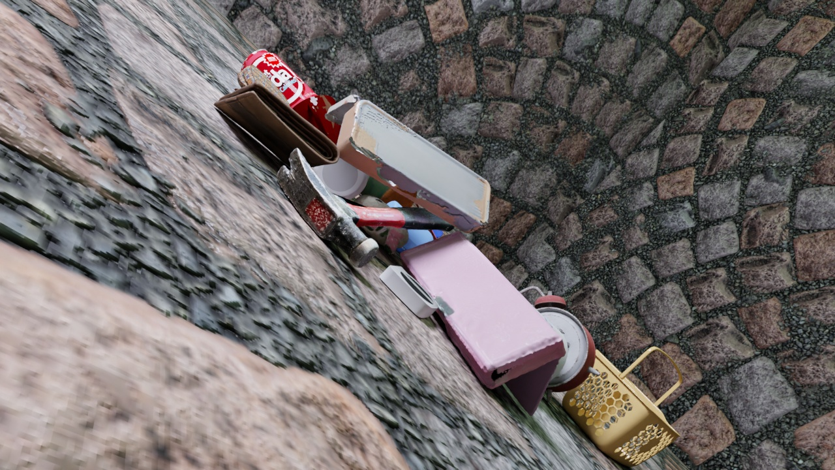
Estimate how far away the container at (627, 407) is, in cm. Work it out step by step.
Endpoints: (566, 392), (673, 392)
Actual span ≈ 16.4 cm
Apparent span = 673 − 566 = 107 px
Focal length ≈ 600 px
Depth = focal length × actual span / apparent span = 600 × 16.4 / 107 = 92.0 cm
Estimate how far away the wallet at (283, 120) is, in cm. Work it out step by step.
Endpoints: (232, 91), (325, 164)
Actual span ≈ 12.8 cm
Apparent span = √((325 − 232)² + (164 − 91)²) = 118 px
Depth = focal length × actual span / apparent span = 600 × 12.8 / 118 = 65.1 cm
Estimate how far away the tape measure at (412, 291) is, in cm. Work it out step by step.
Endpoints: (386, 268), (432, 314)
Actual span ≈ 6.8 cm
Apparent span = √((432 − 386)² + (314 − 268)²) = 65 px
Depth = focal length × actual span / apparent span = 600 × 6.8 / 65 = 62.8 cm
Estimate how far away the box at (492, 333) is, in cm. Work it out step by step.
Endpoints: (403, 251), (540, 401)
Actual span ≈ 23.3 cm
Apparent span = √((540 − 403)² + (401 − 251)²) = 203 px
Depth = focal length × actual span / apparent span = 600 × 23.3 / 203 = 68.9 cm
